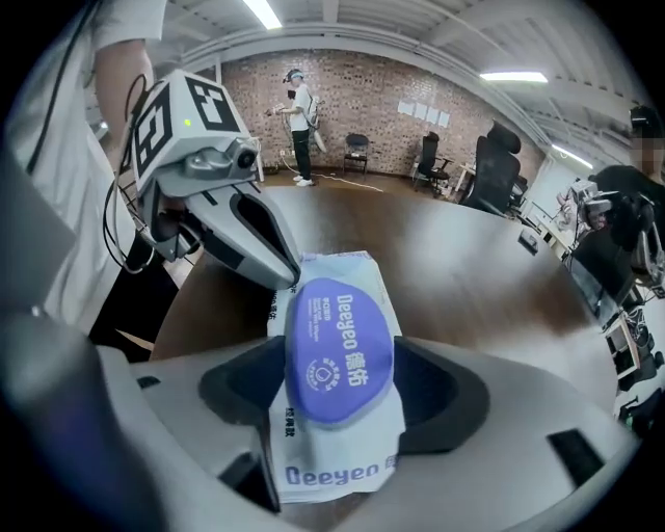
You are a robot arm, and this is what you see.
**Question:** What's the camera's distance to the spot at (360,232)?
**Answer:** 26.6 cm.

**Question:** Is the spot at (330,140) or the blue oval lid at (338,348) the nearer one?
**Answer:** The blue oval lid at (338,348).

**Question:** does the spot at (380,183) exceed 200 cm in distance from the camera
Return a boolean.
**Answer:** True

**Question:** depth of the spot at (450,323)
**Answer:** 15.8 cm.

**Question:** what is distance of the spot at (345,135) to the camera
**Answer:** 261.7 cm.

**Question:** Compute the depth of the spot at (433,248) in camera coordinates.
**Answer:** 25.0 cm.

